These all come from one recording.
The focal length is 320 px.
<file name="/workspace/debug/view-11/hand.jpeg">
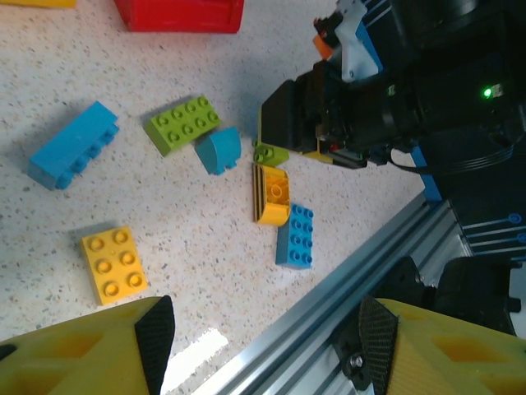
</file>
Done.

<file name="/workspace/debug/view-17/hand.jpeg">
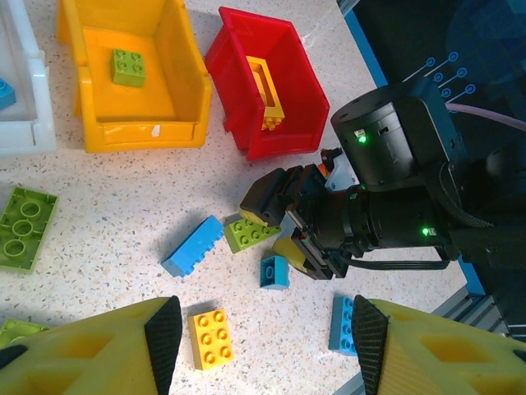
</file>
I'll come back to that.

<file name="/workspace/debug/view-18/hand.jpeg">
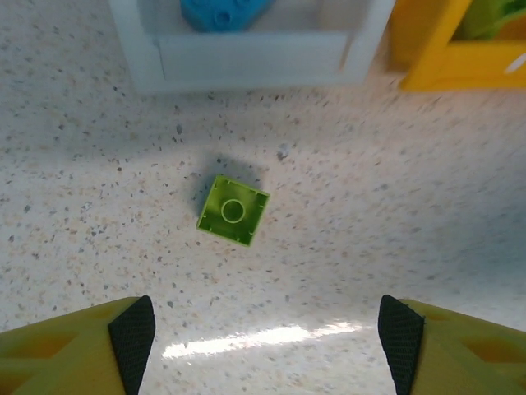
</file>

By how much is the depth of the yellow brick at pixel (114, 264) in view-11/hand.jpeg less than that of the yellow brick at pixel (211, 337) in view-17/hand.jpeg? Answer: 7.3 cm
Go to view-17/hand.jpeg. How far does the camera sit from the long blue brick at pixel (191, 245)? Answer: Roughly 30.6 cm
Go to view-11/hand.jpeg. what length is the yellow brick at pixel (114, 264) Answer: Roughly 4.7 cm
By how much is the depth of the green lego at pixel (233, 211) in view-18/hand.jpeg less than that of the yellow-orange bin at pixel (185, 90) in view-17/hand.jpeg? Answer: 18.0 cm
